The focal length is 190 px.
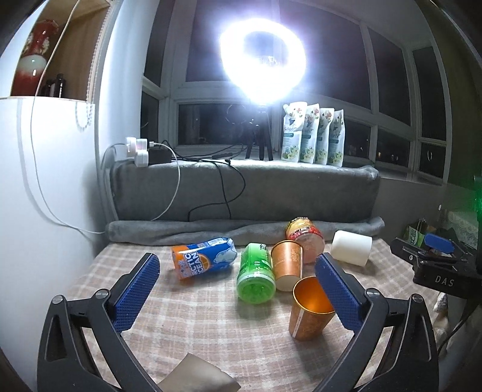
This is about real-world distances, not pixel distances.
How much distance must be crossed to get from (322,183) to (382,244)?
279 millimetres

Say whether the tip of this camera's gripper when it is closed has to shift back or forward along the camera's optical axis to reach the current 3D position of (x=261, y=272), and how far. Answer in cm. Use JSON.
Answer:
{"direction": "forward", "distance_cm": 14.6}

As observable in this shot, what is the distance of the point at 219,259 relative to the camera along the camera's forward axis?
34.2 cm

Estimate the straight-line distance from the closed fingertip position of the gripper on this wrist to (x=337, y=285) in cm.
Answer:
7.5

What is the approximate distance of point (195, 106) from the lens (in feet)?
3.613

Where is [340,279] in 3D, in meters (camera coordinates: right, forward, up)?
(0.051, 0.075, -0.039)

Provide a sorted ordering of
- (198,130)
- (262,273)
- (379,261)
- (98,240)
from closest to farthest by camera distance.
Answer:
1. (262,273)
2. (379,261)
3. (98,240)
4. (198,130)

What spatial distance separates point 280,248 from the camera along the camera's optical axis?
13.75 inches

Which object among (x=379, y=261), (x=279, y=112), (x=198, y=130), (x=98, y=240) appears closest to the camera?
(x=379, y=261)

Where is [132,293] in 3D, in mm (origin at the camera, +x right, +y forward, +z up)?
(-50, 70, -44)

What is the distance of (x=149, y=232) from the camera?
0.428m

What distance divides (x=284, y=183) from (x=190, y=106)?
0.960m

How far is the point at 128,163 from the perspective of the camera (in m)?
0.435

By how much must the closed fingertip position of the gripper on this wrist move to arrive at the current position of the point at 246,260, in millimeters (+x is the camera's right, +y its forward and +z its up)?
(17, 196, -75)

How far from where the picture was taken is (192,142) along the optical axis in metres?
1.189

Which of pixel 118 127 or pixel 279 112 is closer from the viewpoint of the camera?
pixel 118 127

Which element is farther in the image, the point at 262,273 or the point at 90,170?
the point at 90,170

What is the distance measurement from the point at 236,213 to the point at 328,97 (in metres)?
1.189

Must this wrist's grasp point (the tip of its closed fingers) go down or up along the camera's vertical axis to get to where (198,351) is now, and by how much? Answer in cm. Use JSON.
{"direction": "down", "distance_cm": 17.3}

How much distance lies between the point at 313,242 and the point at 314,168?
0.208m

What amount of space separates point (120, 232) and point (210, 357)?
38.1cm

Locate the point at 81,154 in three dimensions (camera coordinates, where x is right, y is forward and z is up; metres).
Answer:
(-0.408, 0.346, 0.118)

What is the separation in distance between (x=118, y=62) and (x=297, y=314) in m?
0.796

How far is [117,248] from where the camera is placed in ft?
1.310

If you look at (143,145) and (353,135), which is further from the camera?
(353,135)

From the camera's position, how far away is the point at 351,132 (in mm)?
1202

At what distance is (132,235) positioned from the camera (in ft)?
1.378
